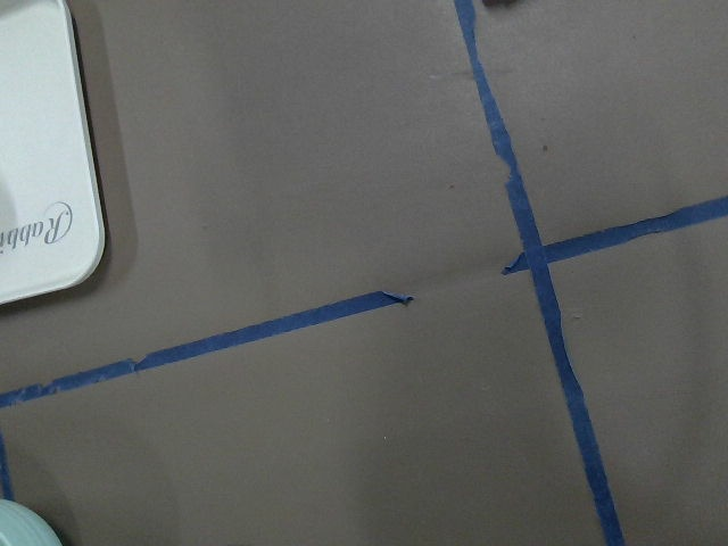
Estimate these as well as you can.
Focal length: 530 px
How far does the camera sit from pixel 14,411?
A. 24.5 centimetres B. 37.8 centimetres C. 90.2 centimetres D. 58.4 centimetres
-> B
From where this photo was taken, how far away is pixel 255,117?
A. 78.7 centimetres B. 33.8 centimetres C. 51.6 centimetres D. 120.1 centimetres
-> B
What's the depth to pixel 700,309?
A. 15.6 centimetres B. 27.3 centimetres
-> B
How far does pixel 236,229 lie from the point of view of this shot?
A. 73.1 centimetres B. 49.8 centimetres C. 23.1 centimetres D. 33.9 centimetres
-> D
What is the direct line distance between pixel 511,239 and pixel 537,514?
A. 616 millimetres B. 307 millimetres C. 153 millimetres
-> C
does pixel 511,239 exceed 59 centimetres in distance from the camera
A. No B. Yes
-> A
